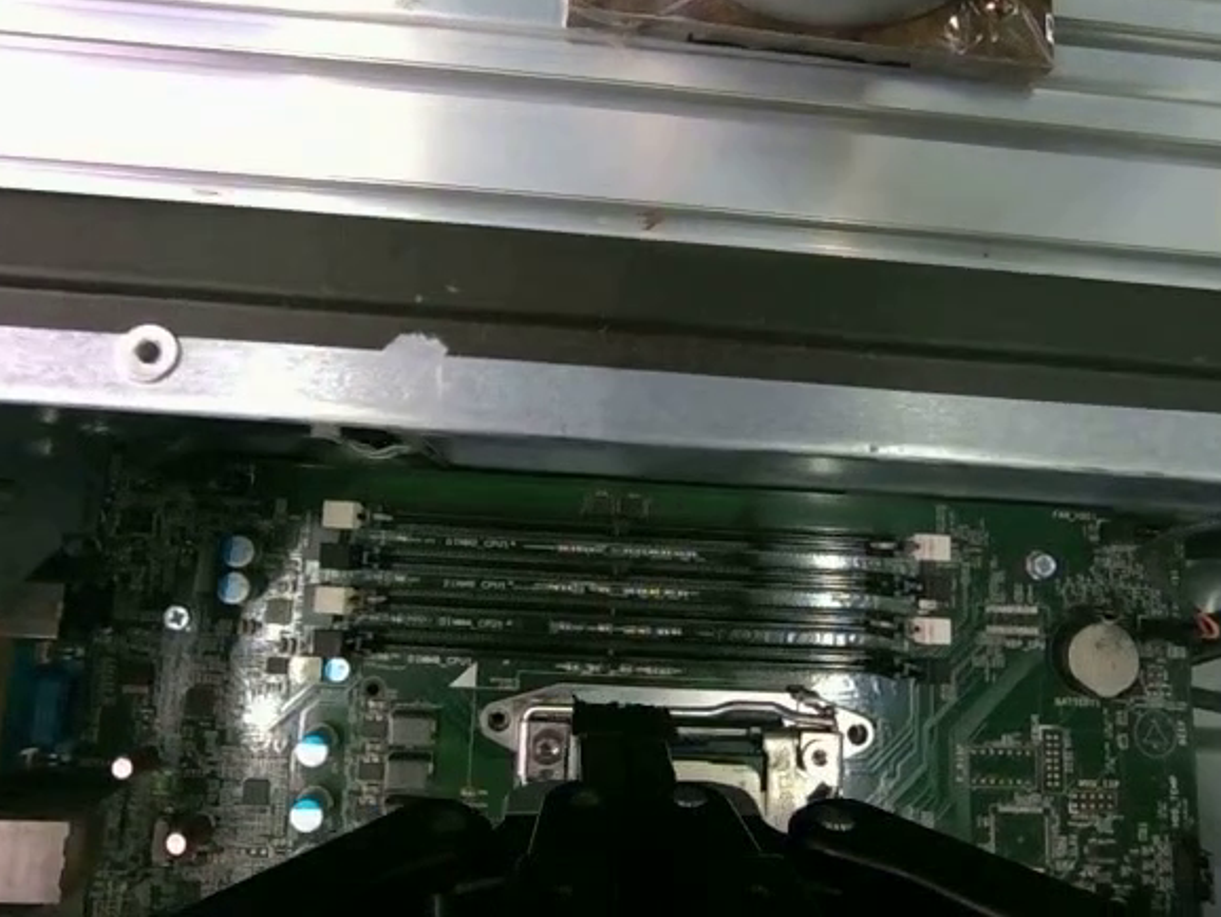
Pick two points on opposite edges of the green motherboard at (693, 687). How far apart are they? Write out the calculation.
True size ≈ 29.7 cm
Edges: (79, 690), (1188, 685)
Size in pixels = √((1188 − 79)² + (690 − 685)²) = 1109 px
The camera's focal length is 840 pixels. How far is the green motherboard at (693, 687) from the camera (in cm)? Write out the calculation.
Distance = focal length × true size ÷ size in pixels = 840 × 29.7 ÷ 1109 = 22.5 cm
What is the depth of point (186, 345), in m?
0.074
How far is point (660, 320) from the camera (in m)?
0.076
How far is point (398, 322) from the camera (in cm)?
7.5
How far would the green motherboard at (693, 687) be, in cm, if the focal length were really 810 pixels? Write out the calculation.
Distance = focal length × true size ÷ size in pixels = 810 × 29.7 ÷ 1109 = 21.7 cm
